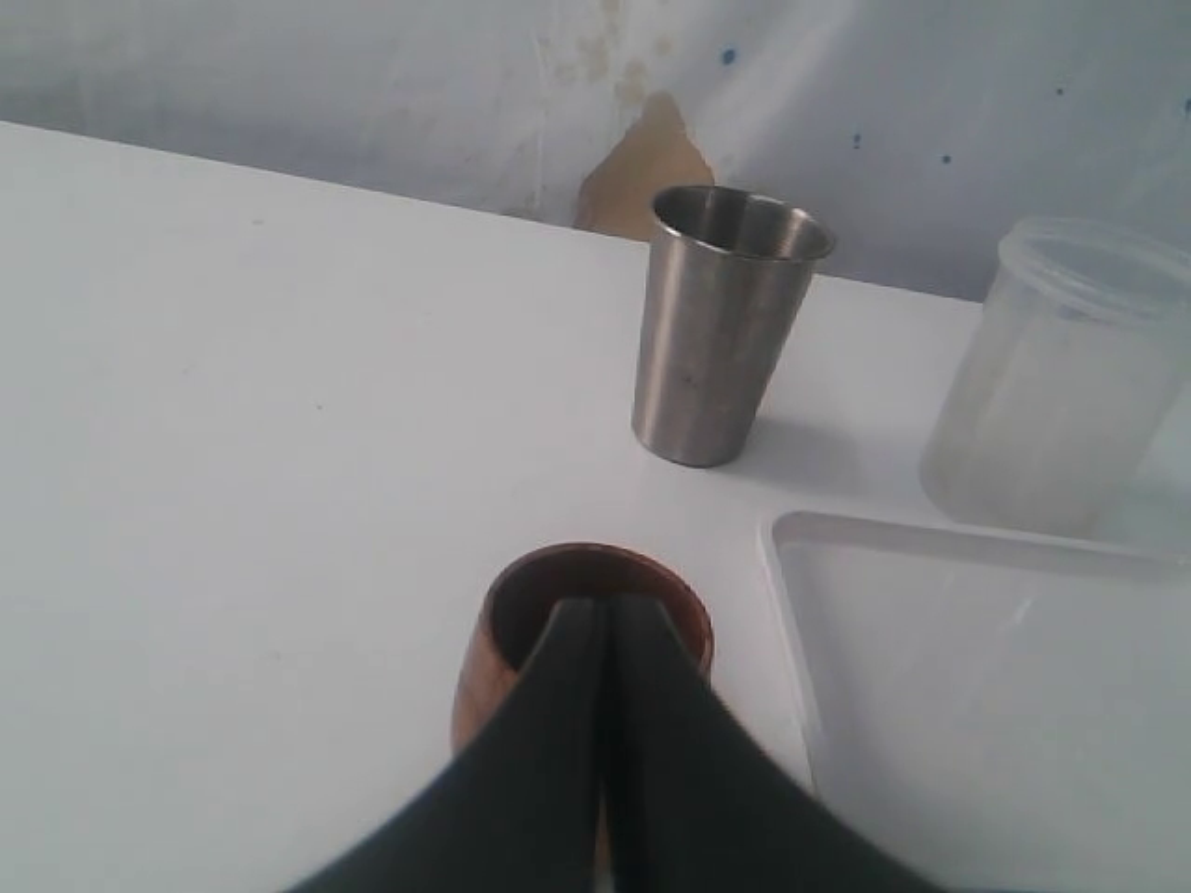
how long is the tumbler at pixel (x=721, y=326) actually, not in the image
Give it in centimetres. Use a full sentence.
Measured end to end, the tumbler at pixel (x=721, y=326) is approximately 14.1 centimetres.
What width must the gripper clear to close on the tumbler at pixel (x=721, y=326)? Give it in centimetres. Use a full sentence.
The estimated width of the tumbler at pixel (x=721, y=326) is 7.0 centimetres.
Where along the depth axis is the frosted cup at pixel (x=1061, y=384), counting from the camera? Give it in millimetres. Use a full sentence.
The frosted cup at pixel (x=1061, y=384) has a depth from the camera of 419 millimetres.
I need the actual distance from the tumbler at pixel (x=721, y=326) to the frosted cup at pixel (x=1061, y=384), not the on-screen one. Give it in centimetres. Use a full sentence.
The frosted cup at pixel (x=1061, y=384) lies at a distance from the tumbler at pixel (x=721, y=326) of about 15.6 centimetres.
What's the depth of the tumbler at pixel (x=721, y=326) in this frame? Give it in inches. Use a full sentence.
The camera is separated from the tumbler at pixel (x=721, y=326) by 16.5 inches.
